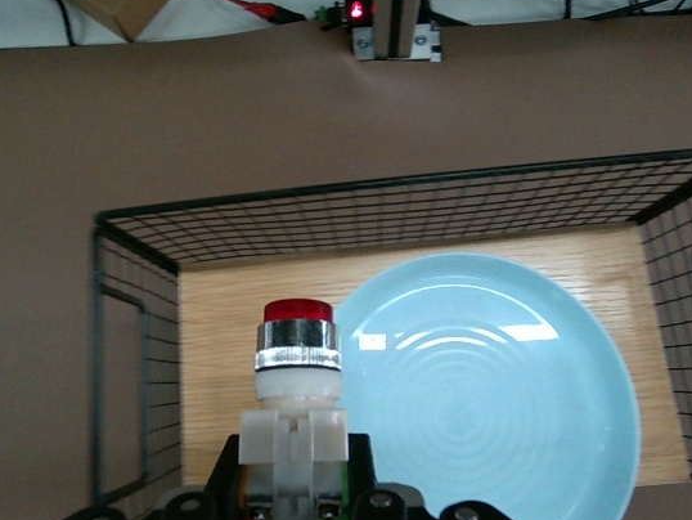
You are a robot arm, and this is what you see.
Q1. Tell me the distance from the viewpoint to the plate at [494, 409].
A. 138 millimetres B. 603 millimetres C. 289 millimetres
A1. C. 289 millimetres

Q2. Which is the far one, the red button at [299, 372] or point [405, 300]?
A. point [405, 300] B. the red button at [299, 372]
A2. A. point [405, 300]

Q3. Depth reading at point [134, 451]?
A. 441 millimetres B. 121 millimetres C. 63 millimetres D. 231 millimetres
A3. A. 441 millimetres

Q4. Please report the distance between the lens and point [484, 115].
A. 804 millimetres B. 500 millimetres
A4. B. 500 millimetres

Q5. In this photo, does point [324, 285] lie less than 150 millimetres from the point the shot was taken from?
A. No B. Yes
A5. A. No

